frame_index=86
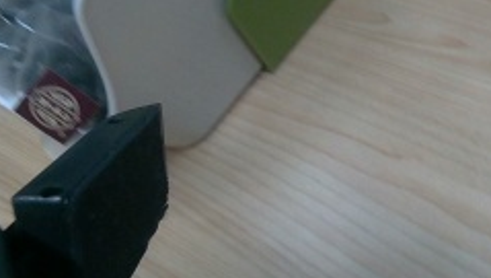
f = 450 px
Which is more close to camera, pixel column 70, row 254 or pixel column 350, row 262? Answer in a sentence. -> The nearer to the camera, of pixel column 70, row 254 and pixel column 350, row 262, is pixel column 70, row 254.
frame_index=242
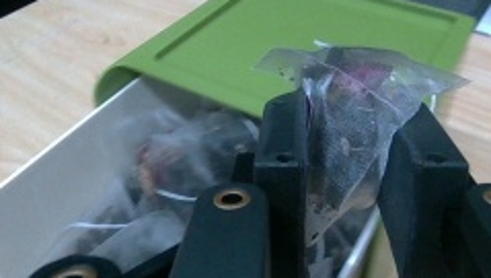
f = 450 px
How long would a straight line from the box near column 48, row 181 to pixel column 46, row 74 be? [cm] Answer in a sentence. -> The Euclidean distance from the box near column 48, row 181 to pixel column 46, row 74 measures 26.7 centimetres.
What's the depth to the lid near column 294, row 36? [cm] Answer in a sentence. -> The range from the camera to the lid near column 294, row 36 is 22.6 centimetres.
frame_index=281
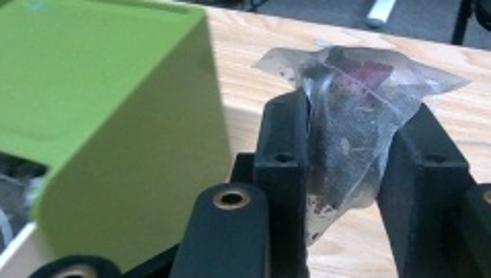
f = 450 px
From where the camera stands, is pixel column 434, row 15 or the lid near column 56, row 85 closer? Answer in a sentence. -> Depth-wise, of pixel column 434, row 15 and the lid near column 56, row 85, the nearer is the lid near column 56, row 85.
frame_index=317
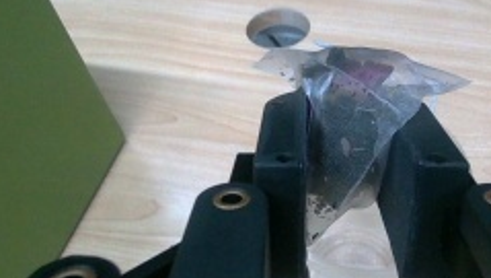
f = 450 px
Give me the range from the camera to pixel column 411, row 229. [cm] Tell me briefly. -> The depth at pixel column 411, row 229 is 7.9 centimetres.
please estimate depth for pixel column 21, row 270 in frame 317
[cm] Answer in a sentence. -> The depth at pixel column 21, row 270 in frame 317 is 22.3 centimetres.
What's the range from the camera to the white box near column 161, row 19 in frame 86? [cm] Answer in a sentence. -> From the lens, the white box near column 161, row 19 in frame 86 is about 16.4 centimetres away.
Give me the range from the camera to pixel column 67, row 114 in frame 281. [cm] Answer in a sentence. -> The depth at pixel column 67, row 114 in frame 281 is 19.3 centimetres.
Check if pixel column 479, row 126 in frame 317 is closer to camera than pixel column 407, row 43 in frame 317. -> Yes.
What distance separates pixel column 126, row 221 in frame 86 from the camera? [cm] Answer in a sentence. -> The camera is separated from pixel column 126, row 221 in frame 86 by 8.0 centimetres.
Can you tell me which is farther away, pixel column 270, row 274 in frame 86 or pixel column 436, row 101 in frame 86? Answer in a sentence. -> Measured from the camera, the farther of pixel column 270, row 274 in frame 86 and pixel column 436, row 101 in frame 86 is pixel column 436, row 101 in frame 86.
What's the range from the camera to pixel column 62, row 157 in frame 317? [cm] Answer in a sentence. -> Seen from the camera, pixel column 62, row 157 in frame 317 lies at a depth of 23.7 centimetres.
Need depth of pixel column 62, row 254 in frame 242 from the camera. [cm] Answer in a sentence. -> Pixel column 62, row 254 in frame 242 lies at roughly 20.6 centimetres from the camera.
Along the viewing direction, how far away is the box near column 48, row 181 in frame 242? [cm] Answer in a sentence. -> The box near column 48, row 181 in frame 242 is at a depth of 20.4 centimetres.
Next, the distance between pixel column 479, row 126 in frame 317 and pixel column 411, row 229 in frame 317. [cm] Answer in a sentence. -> Going straight from pixel column 479, row 126 in frame 317 to pixel column 411, row 229 in frame 317 covers 21.1 centimetres.
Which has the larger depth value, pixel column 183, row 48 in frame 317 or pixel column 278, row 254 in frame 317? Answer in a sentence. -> Checking pixel column 183, row 48 in frame 317 against pixel column 278, row 254 in frame 317, the farther from the camera turns out to be pixel column 183, row 48 in frame 317.
